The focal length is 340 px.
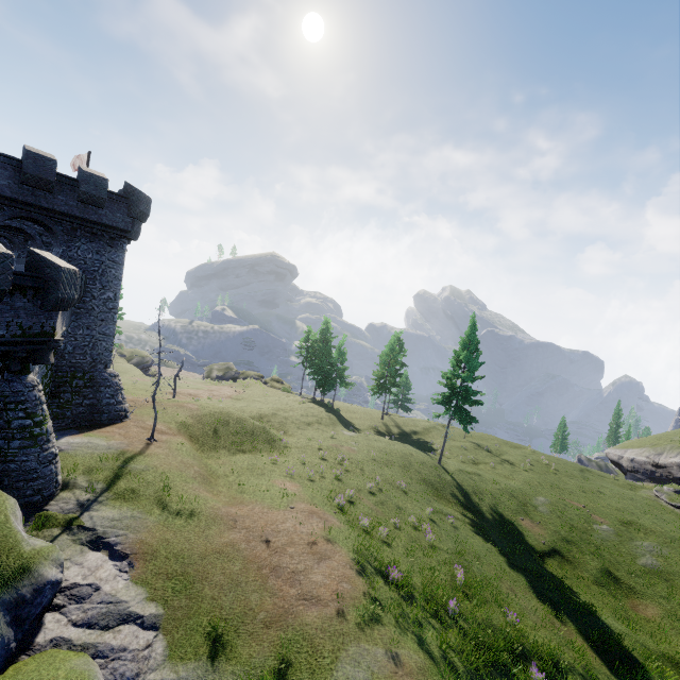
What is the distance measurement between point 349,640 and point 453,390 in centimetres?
2639

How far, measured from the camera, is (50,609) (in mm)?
10312

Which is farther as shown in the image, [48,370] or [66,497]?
[48,370]

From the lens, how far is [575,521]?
2941 cm

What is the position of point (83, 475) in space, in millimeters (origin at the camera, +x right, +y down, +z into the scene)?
(-12063, 6369, 15984)

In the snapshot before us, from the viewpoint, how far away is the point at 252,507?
17375mm

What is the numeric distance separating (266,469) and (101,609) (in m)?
12.8

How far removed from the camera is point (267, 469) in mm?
23203

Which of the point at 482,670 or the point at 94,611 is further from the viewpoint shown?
the point at 482,670

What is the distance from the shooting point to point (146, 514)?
14602mm

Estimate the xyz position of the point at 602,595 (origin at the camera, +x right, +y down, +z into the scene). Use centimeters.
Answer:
(1743, 1693, 2253)

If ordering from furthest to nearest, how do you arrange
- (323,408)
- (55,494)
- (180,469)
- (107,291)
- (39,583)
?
(323,408)
(107,291)
(180,469)
(55,494)
(39,583)

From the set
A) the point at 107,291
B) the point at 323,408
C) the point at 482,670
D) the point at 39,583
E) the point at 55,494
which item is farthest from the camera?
the point at 323,408

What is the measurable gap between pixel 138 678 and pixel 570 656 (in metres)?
18.4

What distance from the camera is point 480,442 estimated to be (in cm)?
4853

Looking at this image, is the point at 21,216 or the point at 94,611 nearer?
the point at 94,611

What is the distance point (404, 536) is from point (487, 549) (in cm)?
660

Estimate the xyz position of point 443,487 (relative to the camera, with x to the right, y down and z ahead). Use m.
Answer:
(9.14, 12.98, 30.00)

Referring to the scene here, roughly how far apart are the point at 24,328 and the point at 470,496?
32.1 metres

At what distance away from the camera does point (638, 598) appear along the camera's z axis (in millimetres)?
22750

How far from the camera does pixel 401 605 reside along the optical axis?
502 inches

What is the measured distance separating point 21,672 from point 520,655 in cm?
1770

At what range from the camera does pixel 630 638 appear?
18953mm
